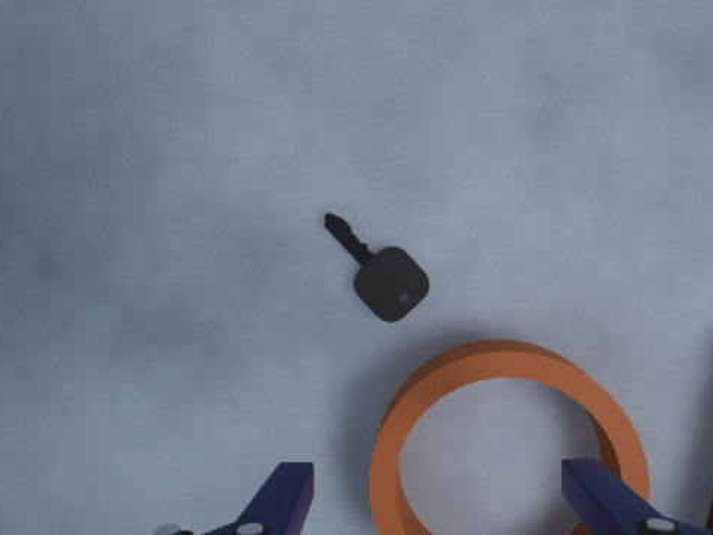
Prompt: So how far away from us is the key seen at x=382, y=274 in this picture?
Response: 0.211 m.

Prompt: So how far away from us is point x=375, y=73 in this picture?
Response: 0.212 m.

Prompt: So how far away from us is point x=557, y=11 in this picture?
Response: 0.202 m.

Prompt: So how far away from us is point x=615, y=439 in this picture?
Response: 0.183 m.

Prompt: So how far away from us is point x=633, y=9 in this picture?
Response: 0.199 m.

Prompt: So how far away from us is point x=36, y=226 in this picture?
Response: 0.231 m.

